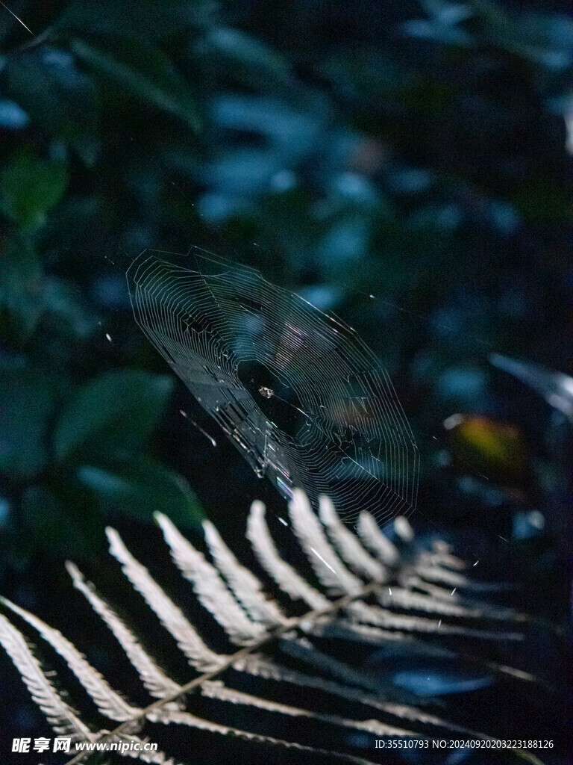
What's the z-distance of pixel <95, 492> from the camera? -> Around 69.7 cm.
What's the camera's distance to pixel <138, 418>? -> The camera is 69.7 cm from pixel <138, 418>.
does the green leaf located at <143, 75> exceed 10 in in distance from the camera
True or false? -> true
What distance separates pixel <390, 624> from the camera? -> About 64.0 cm from the camera.
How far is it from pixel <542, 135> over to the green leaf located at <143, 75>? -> Straight line: 35.7 cm.
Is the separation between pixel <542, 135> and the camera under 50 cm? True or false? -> false
